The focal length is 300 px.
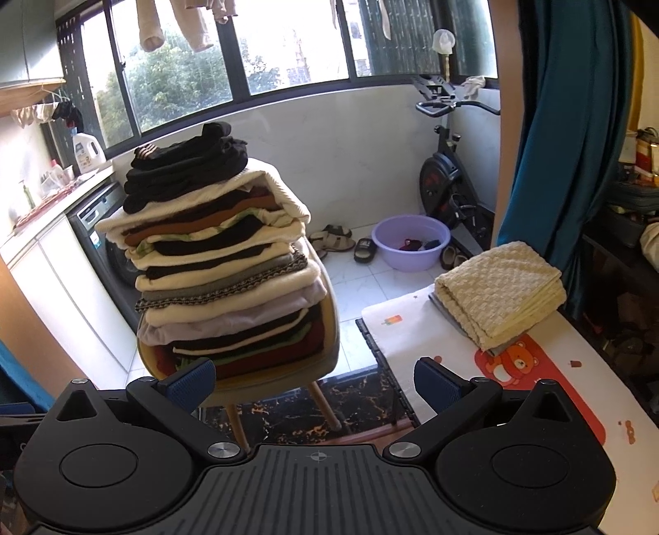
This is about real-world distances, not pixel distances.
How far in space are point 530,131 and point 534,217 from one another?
23.9 cm

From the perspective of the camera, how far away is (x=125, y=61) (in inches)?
53.45

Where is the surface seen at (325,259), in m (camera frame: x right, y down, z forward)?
(0.078, -0.162, 1.962)

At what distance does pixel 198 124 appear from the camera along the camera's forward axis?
64.36 inches

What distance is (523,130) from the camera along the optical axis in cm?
51.8

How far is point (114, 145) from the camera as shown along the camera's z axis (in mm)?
1677

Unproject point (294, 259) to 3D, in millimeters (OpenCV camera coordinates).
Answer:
(-43, -58, 696)

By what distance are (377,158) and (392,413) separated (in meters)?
1.613

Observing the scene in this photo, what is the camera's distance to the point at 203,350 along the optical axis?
26.92 inches

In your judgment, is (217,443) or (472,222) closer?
(217,443)

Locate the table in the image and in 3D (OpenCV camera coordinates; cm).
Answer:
(412,329), at (22.6, 10.3, 67.4)

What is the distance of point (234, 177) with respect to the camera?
61.0cm

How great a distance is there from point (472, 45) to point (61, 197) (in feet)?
8.802

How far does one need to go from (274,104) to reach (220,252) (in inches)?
55.15

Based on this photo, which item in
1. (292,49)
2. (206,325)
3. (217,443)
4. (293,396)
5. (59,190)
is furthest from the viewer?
(292,49)

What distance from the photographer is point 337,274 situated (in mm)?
1789

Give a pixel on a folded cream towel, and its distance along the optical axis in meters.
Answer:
(501, 298), 0.602 meters

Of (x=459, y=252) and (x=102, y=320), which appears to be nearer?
(x=102, y=320)

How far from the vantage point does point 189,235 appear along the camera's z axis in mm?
668
